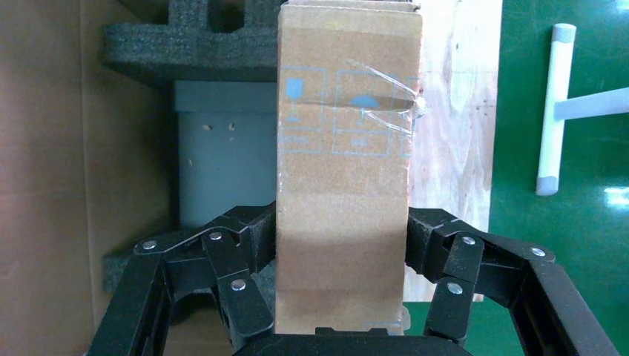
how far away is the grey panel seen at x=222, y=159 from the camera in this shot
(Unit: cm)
Estimated at 45.5 cm.
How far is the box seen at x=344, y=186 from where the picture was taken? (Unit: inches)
That's 5.0 in.
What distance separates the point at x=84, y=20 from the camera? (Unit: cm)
It's roughly 32.9 cm from the lens.
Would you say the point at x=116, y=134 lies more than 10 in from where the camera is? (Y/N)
Y.
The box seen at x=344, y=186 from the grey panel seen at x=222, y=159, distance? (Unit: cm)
Around 36.1 cm, point to point.
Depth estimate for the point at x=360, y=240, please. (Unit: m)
Roughly 0.129 m from the viewpoint.
